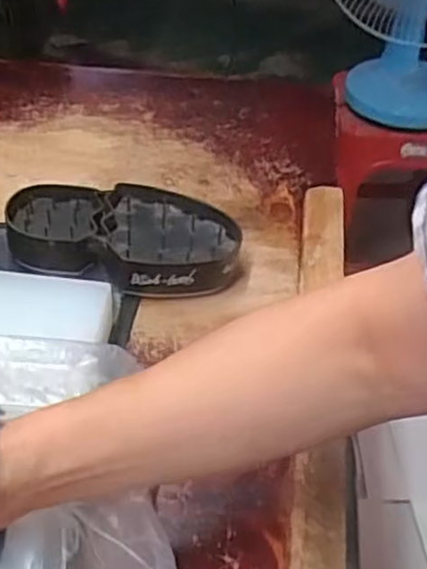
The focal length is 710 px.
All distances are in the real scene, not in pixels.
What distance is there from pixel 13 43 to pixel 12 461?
96.6 centimetres

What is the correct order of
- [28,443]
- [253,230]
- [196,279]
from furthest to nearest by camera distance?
[253,230]
[196,279]
[28,443]

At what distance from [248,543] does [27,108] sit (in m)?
0.567

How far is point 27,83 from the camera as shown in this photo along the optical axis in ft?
2.769

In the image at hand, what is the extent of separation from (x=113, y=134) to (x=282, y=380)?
495mm

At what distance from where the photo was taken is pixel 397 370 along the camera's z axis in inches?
13.86

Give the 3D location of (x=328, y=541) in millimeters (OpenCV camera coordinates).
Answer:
(67, 152, 423)

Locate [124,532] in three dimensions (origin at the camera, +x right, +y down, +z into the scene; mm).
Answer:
(-49, 135, 381)

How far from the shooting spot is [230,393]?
36.1 cm

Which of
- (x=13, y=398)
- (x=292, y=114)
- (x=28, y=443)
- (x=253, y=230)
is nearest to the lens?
(x=28, y=443)

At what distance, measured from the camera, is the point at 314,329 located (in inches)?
14.39

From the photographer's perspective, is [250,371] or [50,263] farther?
[50,263]

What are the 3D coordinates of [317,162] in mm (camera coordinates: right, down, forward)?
(105, -124, 745)

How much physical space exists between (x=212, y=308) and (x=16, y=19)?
0.744 m

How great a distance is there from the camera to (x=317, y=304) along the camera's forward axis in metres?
0.373

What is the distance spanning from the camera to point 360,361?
1.176 feet

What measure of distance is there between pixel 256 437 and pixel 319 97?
589 millimetres

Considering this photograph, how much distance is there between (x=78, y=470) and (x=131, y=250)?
0.257 m

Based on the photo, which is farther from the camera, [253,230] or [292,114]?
[292,114]

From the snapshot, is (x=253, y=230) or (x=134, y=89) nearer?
(x=253, y=230)

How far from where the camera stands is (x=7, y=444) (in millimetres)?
341

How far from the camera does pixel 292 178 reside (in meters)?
0.735

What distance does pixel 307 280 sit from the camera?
0.606 m
